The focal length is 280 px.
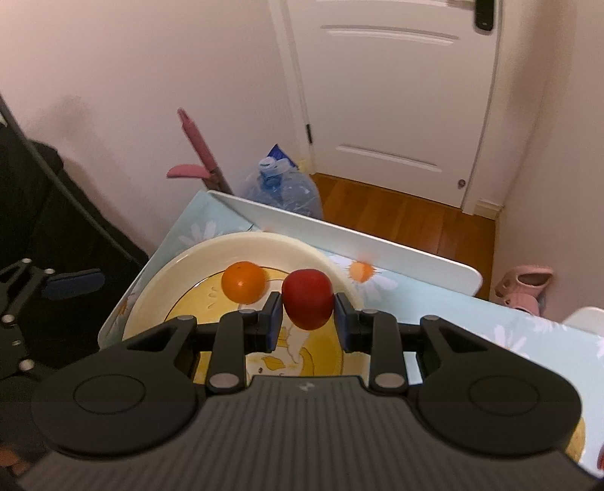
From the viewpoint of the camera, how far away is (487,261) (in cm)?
100.6

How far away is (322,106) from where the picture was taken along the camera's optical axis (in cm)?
112.4

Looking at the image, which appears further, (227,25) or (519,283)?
(227,25)

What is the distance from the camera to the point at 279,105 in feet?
3.634

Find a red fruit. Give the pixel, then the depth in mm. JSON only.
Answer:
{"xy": [308, 304], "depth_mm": 133}

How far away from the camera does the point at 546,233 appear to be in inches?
21.33

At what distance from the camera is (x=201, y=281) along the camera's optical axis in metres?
0.249

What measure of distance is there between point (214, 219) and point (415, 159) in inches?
41.50

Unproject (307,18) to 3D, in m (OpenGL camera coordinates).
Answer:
(0.007, 0.785, -0.822)

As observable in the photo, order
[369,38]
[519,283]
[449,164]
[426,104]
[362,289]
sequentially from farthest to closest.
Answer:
[449,164]
[426,104]
[369,38]
[519,283]
[362,289]

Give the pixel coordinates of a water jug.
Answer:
(287, 189)

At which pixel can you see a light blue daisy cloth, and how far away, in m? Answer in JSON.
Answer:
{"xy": [510, 332], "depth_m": 0.177}

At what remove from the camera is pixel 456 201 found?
3.817 feet

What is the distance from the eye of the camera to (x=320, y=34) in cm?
85.9

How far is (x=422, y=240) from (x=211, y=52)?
1.071 m

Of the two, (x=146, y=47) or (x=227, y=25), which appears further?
(x=227, y=25)

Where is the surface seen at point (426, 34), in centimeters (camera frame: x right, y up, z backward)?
(39.2, 64.1, -69.0)

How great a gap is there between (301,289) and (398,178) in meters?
1.220

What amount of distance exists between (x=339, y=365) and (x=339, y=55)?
1.042m

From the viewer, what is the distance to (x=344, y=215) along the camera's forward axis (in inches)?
50.41
